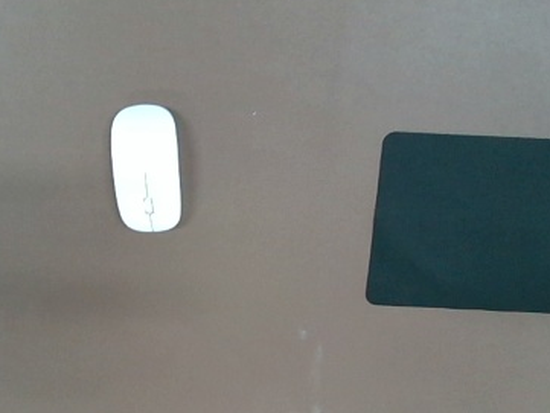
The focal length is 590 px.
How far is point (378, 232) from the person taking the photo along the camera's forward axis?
55.5cm

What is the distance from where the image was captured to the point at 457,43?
522mm

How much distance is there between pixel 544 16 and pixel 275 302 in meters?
0.33

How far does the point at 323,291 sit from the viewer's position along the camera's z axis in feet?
1.85

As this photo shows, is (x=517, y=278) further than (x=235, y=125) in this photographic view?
Yes

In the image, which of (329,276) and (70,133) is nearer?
(70,133)

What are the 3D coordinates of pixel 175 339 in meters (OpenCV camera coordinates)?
(-0.098, 0.131, 0.569)

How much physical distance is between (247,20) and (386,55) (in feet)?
0.40

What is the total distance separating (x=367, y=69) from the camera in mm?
523

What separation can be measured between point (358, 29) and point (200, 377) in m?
0.35

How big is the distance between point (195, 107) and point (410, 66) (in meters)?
0.19

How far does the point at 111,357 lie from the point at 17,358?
3.82 inches

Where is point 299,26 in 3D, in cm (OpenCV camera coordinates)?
(1.9, -14.9, 51.2)

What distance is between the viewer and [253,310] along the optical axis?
565 millimetres

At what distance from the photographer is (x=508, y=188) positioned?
0.55 m

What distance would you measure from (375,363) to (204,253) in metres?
0.20

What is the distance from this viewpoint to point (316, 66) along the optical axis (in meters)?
0.52

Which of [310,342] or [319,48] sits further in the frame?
[310,342]

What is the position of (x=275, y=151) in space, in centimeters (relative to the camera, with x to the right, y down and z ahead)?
(-0.1, -4.8, 53.4)

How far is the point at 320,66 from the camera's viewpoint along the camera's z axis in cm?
52.1

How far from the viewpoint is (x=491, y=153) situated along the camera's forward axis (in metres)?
0.54
